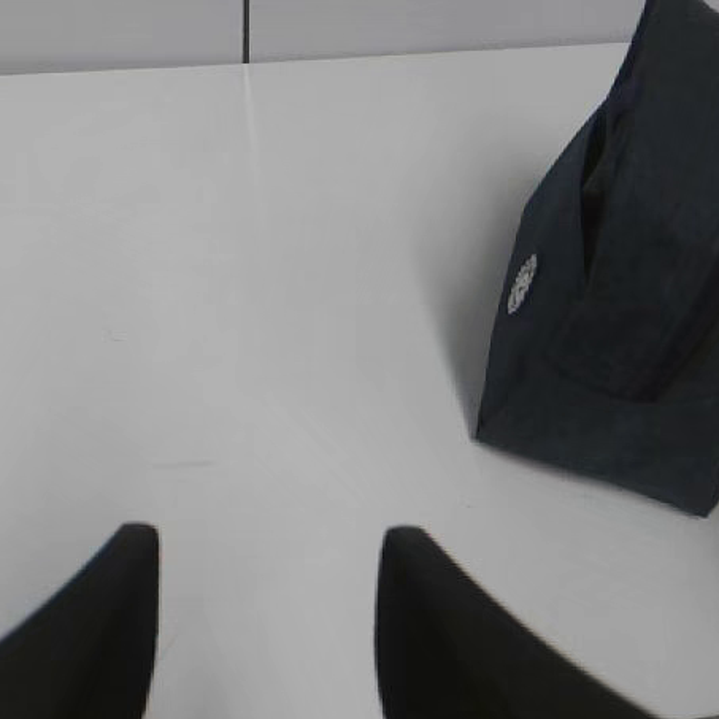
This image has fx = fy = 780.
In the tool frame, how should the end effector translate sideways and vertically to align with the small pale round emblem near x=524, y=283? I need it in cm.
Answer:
Move the gripper 13.2 centimeters to the right and 3.2 centimeters down.
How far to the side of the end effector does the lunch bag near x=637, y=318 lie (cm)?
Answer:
It comes to 14.5 centimeters to the right.
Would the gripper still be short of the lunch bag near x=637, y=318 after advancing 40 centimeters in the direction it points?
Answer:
No
